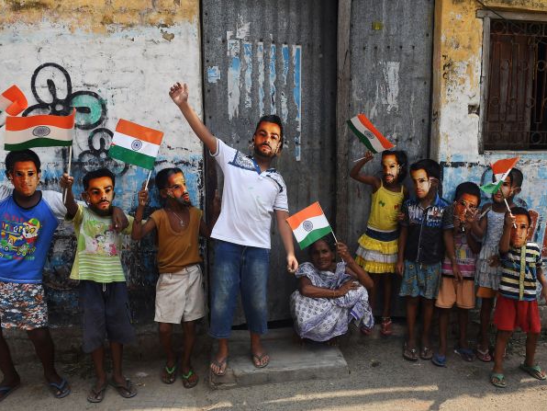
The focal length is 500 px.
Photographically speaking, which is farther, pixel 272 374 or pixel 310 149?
pixel 310 149

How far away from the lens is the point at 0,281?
3220 millimetres

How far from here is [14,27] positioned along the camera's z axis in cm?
356

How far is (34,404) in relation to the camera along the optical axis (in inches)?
131

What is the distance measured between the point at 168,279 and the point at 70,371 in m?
1.09

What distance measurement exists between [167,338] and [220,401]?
576 millimetres

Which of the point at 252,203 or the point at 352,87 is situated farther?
the point at 352,87

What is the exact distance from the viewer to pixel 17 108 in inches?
128

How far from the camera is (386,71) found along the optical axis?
420cm

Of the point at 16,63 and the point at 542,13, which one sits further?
the point at 542,13

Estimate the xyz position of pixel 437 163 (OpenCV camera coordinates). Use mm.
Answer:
(1360, -351, 4141)

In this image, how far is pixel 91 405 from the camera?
3308 millimetres

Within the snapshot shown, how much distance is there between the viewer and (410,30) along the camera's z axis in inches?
165

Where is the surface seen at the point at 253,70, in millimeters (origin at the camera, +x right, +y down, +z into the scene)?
(-159, -1087, 3992)

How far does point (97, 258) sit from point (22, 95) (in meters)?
1.19

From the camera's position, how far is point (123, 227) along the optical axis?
11.0ft

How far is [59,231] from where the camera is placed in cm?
377

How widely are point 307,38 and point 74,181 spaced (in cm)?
220

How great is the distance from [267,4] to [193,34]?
681mm

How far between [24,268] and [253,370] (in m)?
1.72

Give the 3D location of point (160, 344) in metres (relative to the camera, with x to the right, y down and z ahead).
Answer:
(-0.91, 1.11, 3.96)
